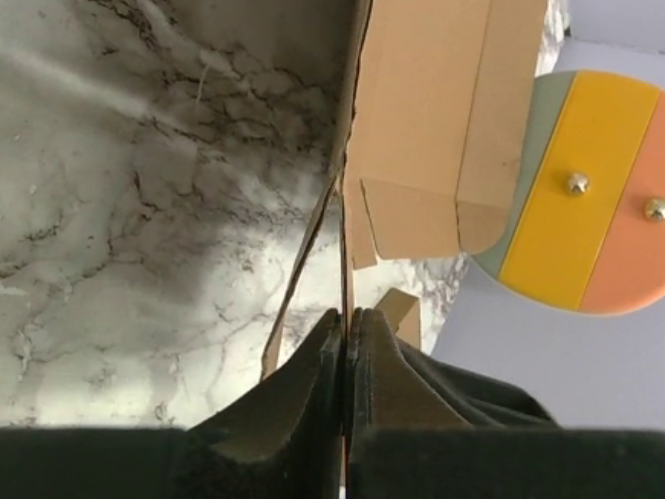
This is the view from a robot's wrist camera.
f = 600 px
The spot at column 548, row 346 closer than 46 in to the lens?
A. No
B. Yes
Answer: B. Yes
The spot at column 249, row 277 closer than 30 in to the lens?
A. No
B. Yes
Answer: B. Yes
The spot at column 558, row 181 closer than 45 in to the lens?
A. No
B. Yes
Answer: B. Yes
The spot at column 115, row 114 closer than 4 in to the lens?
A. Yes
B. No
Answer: B. No
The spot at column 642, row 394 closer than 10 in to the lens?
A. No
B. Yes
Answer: A. No
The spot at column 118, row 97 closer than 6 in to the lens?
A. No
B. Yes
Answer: A. No
